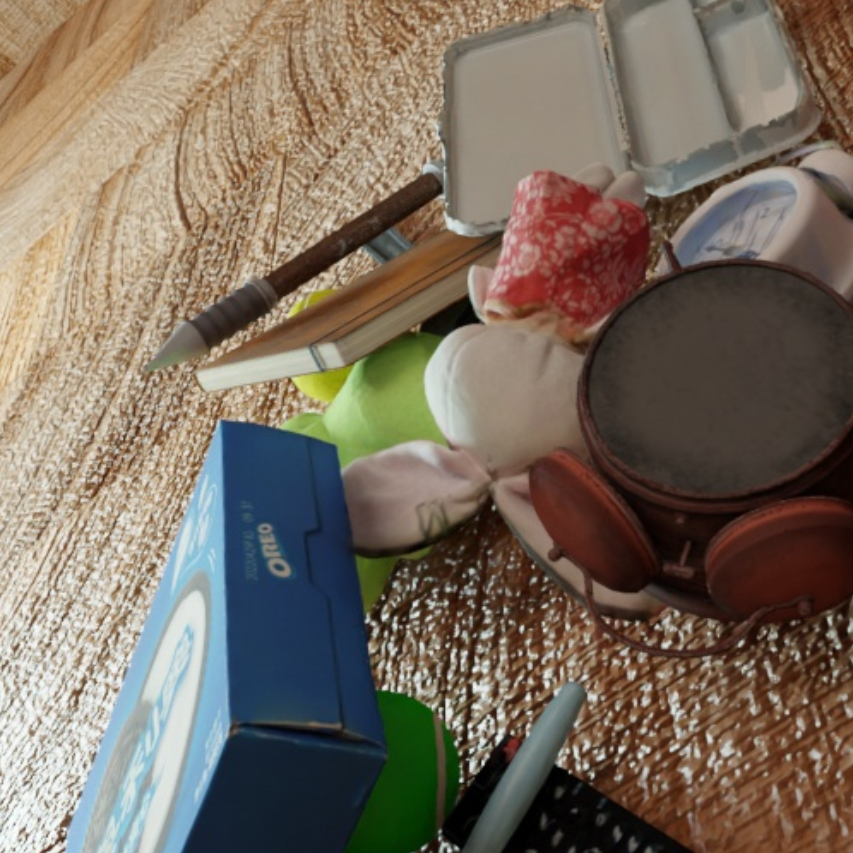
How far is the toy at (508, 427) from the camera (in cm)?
65.4
